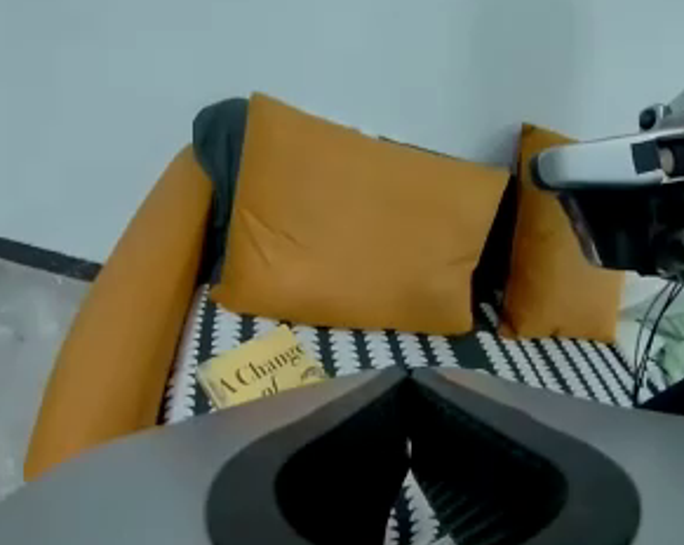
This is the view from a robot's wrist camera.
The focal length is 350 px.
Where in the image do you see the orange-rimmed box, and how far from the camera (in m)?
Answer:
I can't find the orange-rimmed box in this picture.
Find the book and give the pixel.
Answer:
(262, 367)
